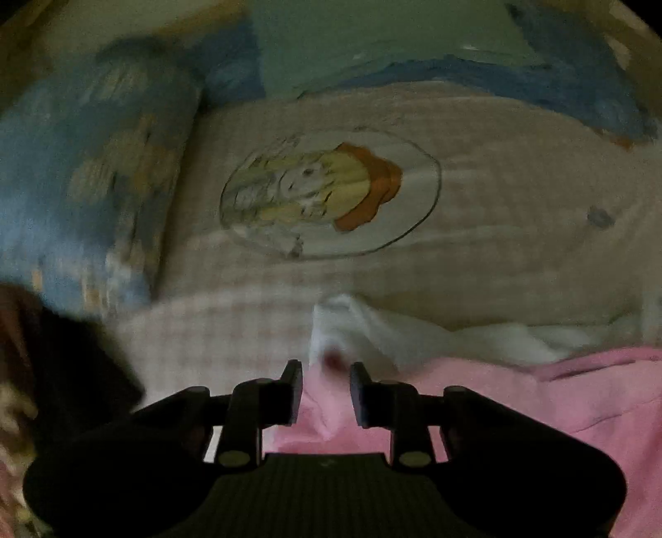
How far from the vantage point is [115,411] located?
12.93 inches

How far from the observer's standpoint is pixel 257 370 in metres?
0.34

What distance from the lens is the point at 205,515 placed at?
0.136ft

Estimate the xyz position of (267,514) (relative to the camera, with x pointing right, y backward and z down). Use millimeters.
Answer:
(-12, -44, 39)

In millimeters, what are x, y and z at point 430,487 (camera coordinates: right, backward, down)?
(19, -51, 38)

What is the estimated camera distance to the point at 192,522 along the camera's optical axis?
39 millimetres

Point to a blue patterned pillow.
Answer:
(82, 178)

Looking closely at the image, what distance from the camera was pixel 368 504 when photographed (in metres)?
0.05

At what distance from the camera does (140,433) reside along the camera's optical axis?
0.201 ft

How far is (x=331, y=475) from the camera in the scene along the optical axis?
0.06 m

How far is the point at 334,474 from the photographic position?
2.25 inches

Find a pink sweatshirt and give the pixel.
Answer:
(538,397)

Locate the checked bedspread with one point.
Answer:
[231, 327]
